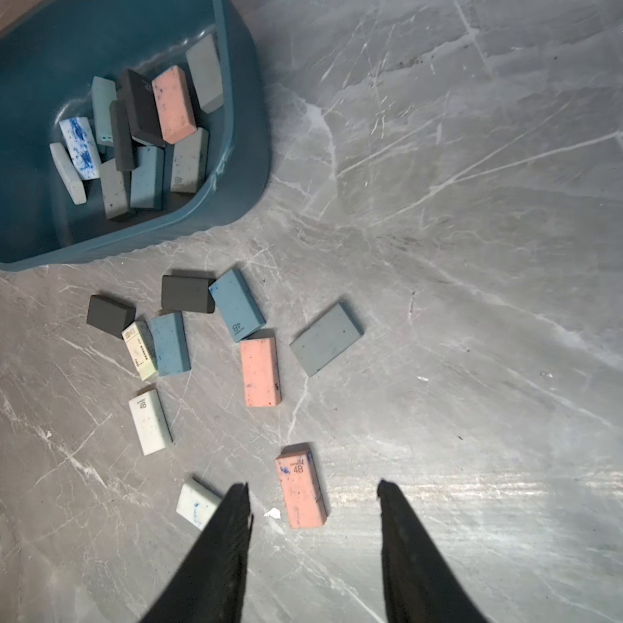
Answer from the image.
Q: If the white eraser seen at (196, 504) were nudged slightly to the left from the camera's view, would the white eraser seen at (196, 504) and the pink eraser seen at (302, 493) end up further apart or closer together?
A: further apart
Q: If the picture were gradually cropped from its right side, which of the pink eraser seen at (302, 493) or the white eraser seen at (196, 504) would survive longer?
A: the white eraser
